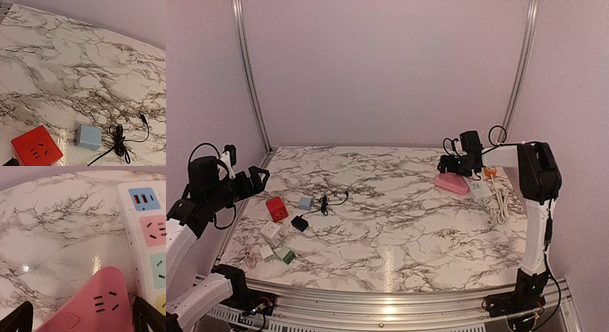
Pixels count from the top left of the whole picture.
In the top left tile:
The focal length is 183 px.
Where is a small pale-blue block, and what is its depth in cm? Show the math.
Position in the image: (87, 137)
Edges: (74, 134), (101, 140)
Apparent size = √((101 − 74)² + (140 − 134)²) = 28 px
True size ≈ 5.2 cm
Distance = focal length × true size / apparent size = 183 × 5.2 / 28 = 34.0 cm
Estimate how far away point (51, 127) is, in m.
0.334
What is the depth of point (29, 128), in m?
0.315
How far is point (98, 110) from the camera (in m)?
0.403
